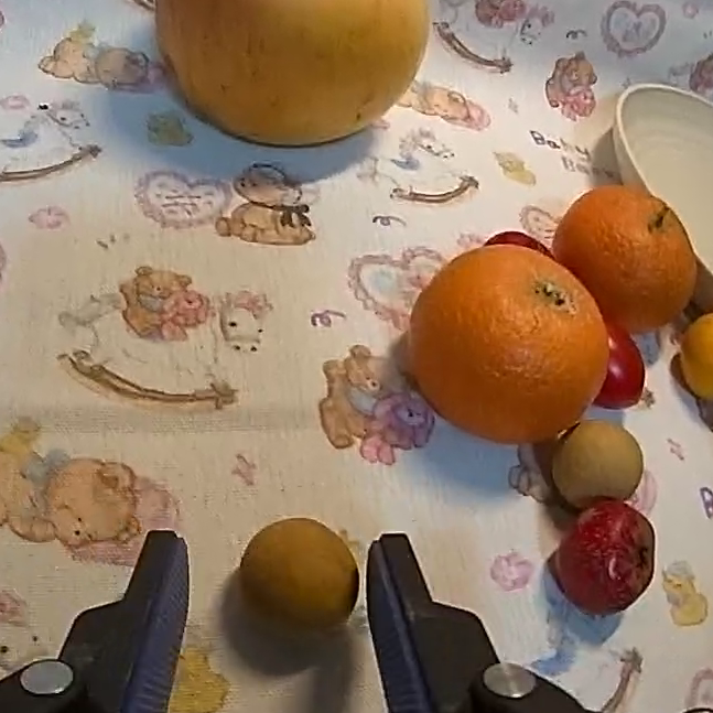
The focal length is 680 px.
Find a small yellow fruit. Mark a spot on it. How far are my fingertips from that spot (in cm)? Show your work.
Where the fingertips would meet: at (270, 553), depth: about 13.1 cm
Small yellow fruit: at (296, 568), depth: about 12.1 cm
Forward = object depth - fingertip depth = 12.1 - 13.1 = -1.0 cm
Right of the fingertips: about 0.5 cm
Down from the fingertips: about 0.0 cm
Total distance = sqrt(forward^2 + right^2 + down^2) = sqrt((-1.0)^2 + 0.5^2 + 0.0^2) = 1.1 cm
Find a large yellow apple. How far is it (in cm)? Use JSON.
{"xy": [290, 21], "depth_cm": 16.6}
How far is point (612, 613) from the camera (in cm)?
13.6
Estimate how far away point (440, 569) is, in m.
0.147
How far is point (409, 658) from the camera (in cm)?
8.5
